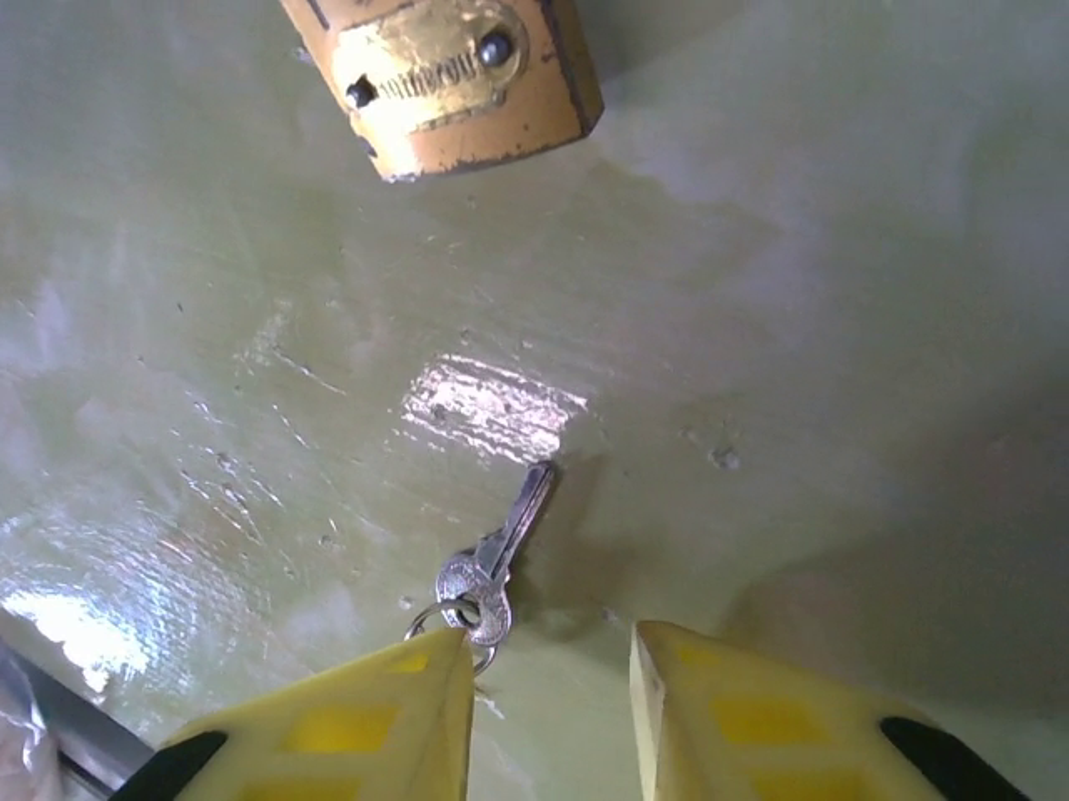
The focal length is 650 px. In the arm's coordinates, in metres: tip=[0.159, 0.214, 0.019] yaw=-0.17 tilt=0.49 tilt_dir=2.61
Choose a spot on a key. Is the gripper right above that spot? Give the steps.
Key: pixel (473, 574)
Going straight down, the gripper lands at: (576, 622)
Error right in the image ≈ -0.017 m
Error up in the image ≈ 0.005 m
Image right, in the arm's axes = (cos(yaw), sin(yaw)) = (cos(-0.17), sin(-0.17)) = (0.986, -0.169)
Image up, in the arm's axes = (-sin(yaw), cos(yaw)) = (0.169, 0.986)
Move = error right * image right + error up * image up = -0.017 * (0.986, -0.169) + 0.005 * (0.169, 0.986) = (-0.016, 0.008) m
Target = tip + move = (0.159, 0.214) + (-0.016, 0.008) = (0.143, 0.222) m
Length of the move = sqrt((-0.016)^2 + 0.008^2) = 0.018 m
Lined up (within 0.02 m)? 0.018 < 0.02, so yes
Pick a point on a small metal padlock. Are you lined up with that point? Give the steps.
Small metal padlock: pixel (446, 84)
Going straight down, the gripper lands at: (576, 622)
Error right in the image ≈ -0.006 m
Error up in the image ≈ 0.074 m
Image right, in the arm's axes = (cos(yaw), sin(yaw)) = (cos(-0.17), sin(-0.17)) = (0.986, -0.169)
Image up, in the arm's axes = (-sin(yaw), cos(yaw)) = (0.169, 0.986)
Move = error right * image right + error up * image up = -0.006 * (0.986, -0.169) + 0.074 * (0.169, 0.986) = (0.007, 0.074) m
Target = tip + move = (0.159, 0.214) + (0.007, 0.074) = (0.166, 0.288) m
Length of the move = sqrt(0.007^2 + 0.074^2) = 0.074 m
Lined up (within 0.02 m)? 0.074 >= 0.02, so no
